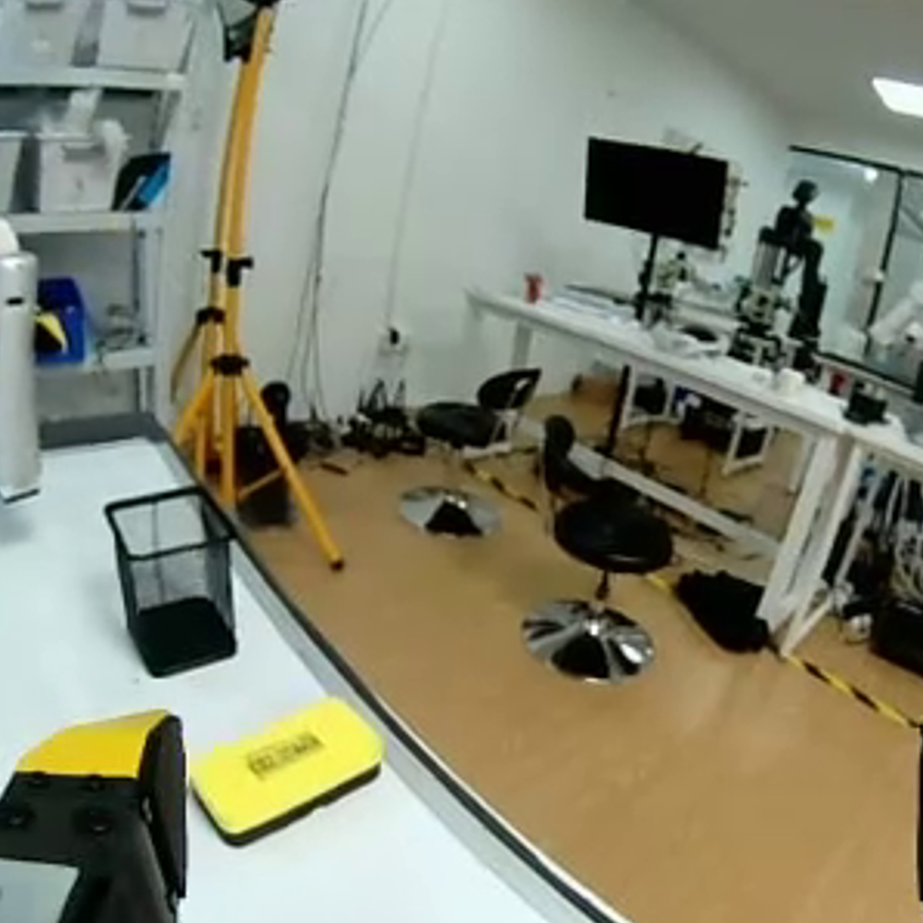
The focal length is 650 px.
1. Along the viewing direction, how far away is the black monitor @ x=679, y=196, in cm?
roughly 233.7 cm
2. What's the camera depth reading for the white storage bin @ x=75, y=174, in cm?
roughly 133.6 cm
